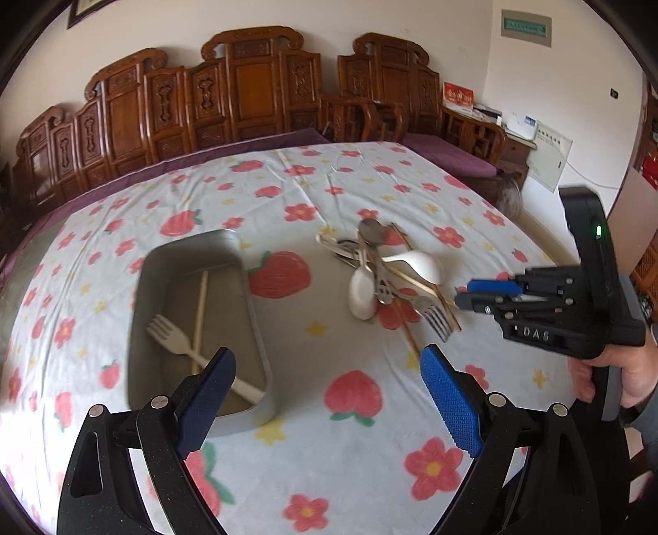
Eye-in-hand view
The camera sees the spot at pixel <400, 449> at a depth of 16.8 centimeters.
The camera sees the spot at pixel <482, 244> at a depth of 36.3 centimeters.
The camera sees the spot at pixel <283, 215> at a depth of 38.5 centimeters.
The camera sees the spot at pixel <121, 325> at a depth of 22.9 centimeters.
